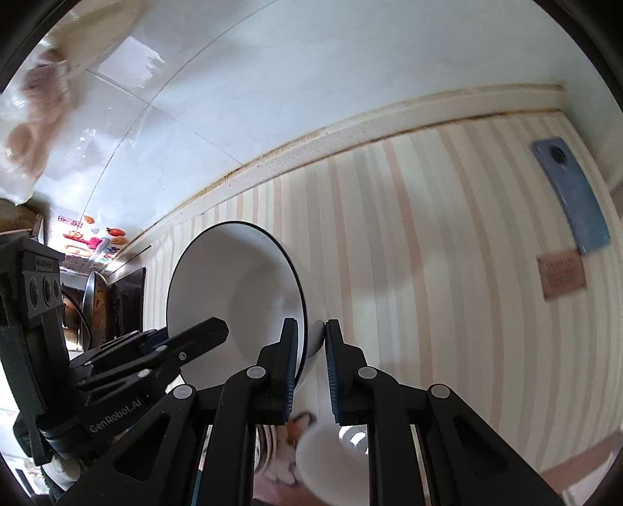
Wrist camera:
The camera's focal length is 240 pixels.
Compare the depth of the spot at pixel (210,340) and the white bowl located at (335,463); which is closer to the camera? the spot at pixel (210,340)
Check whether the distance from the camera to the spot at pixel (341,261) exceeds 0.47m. nope
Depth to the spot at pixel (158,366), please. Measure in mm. 90mm
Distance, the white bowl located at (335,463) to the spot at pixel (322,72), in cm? 46cm
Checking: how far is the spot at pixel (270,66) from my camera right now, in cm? 19cm
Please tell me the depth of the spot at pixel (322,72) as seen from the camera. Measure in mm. 205mm
